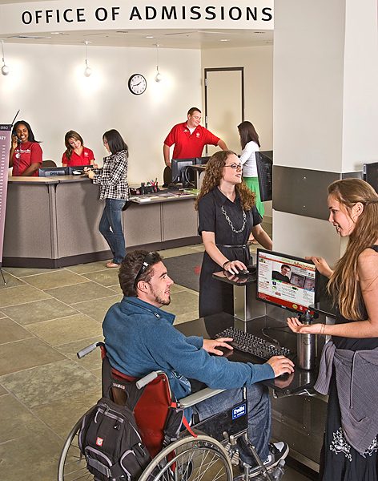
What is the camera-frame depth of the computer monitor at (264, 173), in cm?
360.9
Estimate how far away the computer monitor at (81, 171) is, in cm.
748.8
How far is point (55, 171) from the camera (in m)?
7.391
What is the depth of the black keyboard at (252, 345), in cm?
287.9
